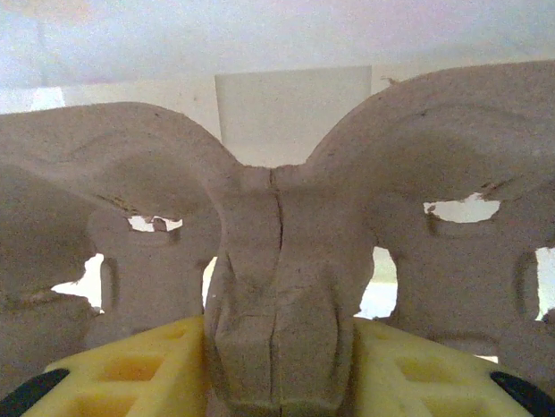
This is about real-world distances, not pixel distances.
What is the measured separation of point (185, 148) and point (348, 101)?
94mm

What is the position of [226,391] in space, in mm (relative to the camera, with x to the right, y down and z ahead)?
(-11, 39, 74)

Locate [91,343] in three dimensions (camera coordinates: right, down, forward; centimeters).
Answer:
(-5.6, 4.1, 10.5)

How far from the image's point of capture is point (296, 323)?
70 millimetres

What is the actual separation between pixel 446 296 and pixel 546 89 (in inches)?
2.16

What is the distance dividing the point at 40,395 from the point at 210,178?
0.150ft

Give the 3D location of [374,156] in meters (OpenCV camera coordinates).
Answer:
(0.019, -0.010, 0.069)

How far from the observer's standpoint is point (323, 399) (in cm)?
7.3

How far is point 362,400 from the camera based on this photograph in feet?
0.246

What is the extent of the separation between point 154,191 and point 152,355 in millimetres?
38

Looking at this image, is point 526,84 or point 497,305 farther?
point 497,305

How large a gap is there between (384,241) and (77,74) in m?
0.144

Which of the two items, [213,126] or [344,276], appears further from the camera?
[213,126]

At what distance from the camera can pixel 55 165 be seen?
7.3cm

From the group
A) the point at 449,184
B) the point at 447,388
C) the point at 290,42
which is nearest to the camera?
the point at 447,388

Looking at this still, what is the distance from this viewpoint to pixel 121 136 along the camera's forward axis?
6.9 cm

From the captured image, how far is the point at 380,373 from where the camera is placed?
65 mm

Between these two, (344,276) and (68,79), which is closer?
(344,276)

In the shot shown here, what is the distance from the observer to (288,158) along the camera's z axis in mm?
155

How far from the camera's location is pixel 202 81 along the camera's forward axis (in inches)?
5.73

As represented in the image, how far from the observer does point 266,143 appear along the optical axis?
15.4 centimetres

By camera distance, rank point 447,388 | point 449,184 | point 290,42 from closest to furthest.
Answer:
point 447,388 → point 449,184 → point 290,42

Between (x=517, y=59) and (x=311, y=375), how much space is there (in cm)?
13.6
